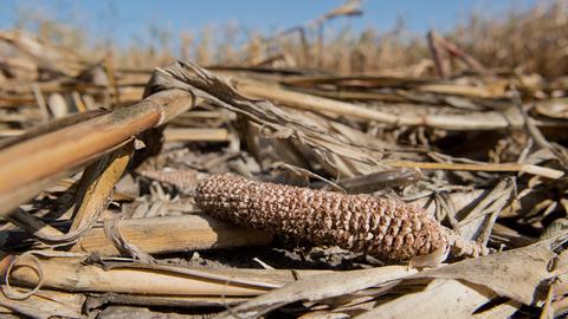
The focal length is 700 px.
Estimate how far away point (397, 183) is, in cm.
48.0
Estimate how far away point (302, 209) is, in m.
0.391
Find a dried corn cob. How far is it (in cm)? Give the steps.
Position in the image: (330, 217)
Opposite edges: (198, 191), (486, 251)
Span in pixels = sqrt((486 - 198)**2 + (251 - 191)**2) = 294 px
Real span ~ 16.5 cm
Depth = focal length * real span / span in pixels = 700 * 16.5 / 294 = 39.3 cm
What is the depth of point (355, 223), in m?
0.382
